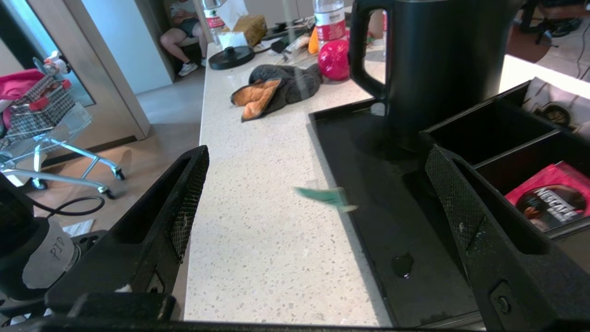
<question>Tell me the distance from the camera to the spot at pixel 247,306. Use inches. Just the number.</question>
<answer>11</answer>
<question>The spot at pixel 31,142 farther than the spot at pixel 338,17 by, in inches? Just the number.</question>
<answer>40</answer>
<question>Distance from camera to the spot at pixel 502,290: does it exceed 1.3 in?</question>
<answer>Yes.</answer>
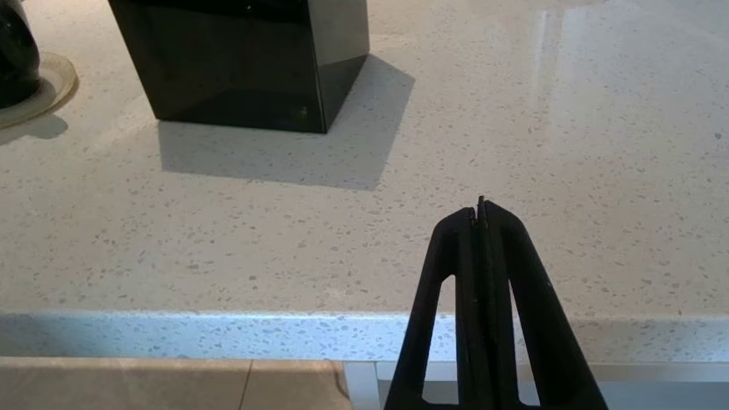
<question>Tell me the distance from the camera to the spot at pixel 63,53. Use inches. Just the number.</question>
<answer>20</answer>
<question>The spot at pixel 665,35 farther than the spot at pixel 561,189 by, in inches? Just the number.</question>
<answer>5</answer>
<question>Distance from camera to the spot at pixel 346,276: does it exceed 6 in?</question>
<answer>Yes.</answer>
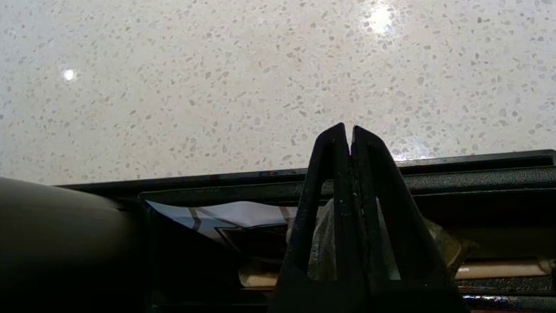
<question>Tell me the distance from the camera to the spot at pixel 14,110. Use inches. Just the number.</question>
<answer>13</answer>
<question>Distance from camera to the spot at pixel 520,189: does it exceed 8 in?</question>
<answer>No.</answer>
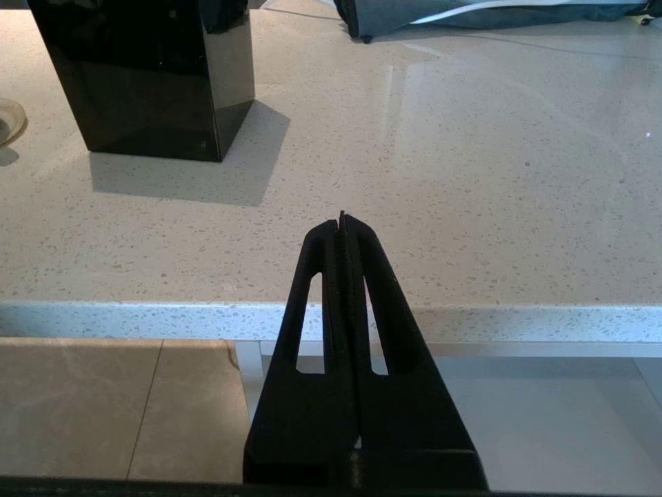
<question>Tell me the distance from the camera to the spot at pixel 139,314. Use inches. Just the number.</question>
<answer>11</answer>
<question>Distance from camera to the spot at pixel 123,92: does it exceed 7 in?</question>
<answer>Yes.</answer>
